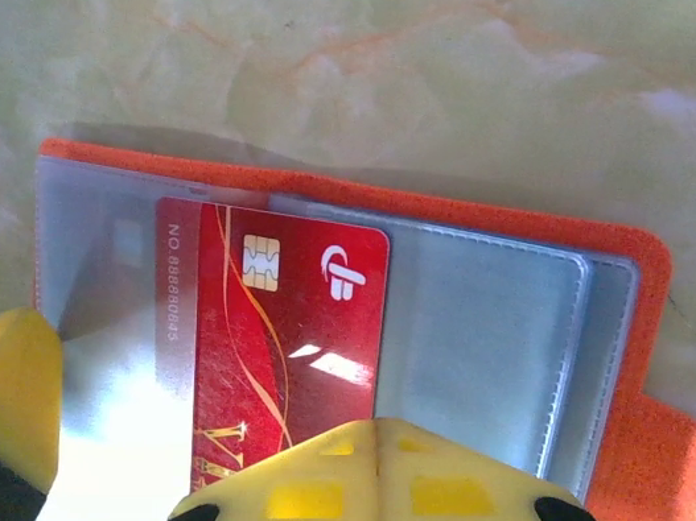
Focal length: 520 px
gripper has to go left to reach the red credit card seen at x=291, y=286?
Yes.
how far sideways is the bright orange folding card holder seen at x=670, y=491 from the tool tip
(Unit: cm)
5.3 cm to the right.
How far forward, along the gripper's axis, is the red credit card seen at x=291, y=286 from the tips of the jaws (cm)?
Around 2.6 cm.
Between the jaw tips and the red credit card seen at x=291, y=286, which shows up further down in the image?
The jaw tips.
